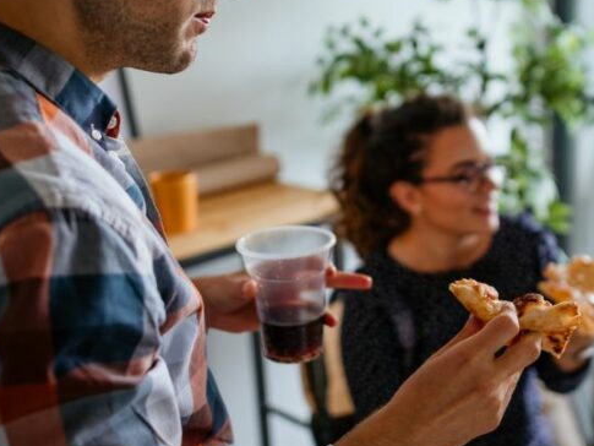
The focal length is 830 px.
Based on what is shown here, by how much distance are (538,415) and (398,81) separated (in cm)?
119

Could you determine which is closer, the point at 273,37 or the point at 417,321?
the point at 417,321

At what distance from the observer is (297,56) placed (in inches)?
103

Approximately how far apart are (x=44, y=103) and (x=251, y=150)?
1.72 meters

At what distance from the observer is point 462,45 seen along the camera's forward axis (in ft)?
9.12

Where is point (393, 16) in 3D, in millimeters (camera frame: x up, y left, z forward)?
(721, -339, 2895)

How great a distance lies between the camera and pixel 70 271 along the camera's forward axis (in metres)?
0.65

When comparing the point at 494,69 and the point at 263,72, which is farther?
the point at 494,69

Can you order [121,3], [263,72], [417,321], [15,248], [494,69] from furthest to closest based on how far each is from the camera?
[494,69], [263,72], [417,321], [121,3], [15,248]

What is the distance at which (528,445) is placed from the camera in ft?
5.07

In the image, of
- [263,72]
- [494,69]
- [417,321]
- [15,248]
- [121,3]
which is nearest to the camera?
[15,248]

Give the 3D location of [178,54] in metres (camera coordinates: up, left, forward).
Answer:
(0.16, 0.11, 0.84)

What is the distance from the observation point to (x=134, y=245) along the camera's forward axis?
0.71 m

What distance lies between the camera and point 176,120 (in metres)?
2.39

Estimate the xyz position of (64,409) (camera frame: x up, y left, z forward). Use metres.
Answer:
(-0.14, 0.17, 0.65)

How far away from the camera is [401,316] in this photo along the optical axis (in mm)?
1375

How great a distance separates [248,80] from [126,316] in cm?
191

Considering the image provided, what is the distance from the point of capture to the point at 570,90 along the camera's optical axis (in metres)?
2.62

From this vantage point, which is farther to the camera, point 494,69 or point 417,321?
point 494,69

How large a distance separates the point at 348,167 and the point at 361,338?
533 mm

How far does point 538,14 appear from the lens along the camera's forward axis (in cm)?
298

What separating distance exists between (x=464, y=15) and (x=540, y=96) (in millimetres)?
621

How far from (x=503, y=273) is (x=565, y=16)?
229cm
